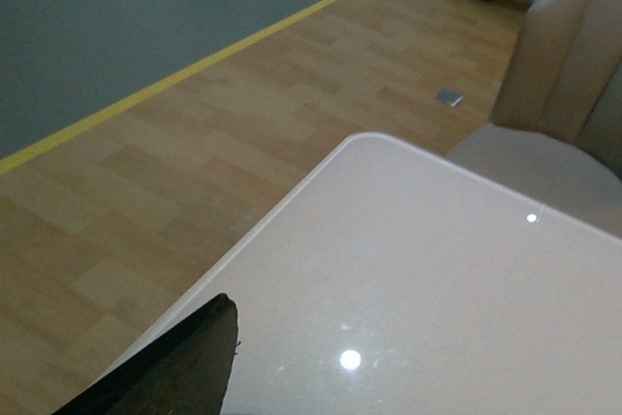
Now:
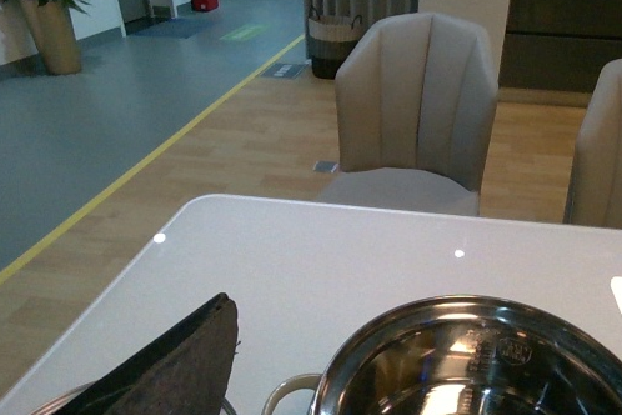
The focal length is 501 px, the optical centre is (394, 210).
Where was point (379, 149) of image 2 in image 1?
[540, 109]
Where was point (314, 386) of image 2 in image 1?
out of view
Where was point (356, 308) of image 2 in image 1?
[577, 391]
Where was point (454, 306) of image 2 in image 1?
out of view
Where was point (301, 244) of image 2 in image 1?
[499, 251]
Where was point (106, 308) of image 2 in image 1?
[246, 274]
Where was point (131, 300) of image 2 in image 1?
[278, 271]
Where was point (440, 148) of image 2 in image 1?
[615, 132]
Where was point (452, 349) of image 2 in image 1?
out of view
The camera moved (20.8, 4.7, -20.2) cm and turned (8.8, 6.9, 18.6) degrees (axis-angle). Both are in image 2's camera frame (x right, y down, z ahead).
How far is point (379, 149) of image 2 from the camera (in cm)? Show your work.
In image 1: (540, 109)
Lens distortion: small
With the camera's turn undone = (540, 109) rotated by (-8.8, -6.9, -18.6) degrees = (449, 158)
Shift in x = 449 − 379 = 70 px
Pixels from centre = 449 − 394 = 55 px
Depth = (focal length × move right − pixels from centre × move ahead) ÷ shift = (501 × 20.8 − 55 × (-20.2)) ÷ 70 = (10420.8 − (-1111)) ÷ 70 = 11531.8 ÷ 70 = 164.7 cm
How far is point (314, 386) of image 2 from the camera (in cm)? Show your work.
In image 1: out of view, so can't triangulate
Estimated depth ≈ 36.4 cm
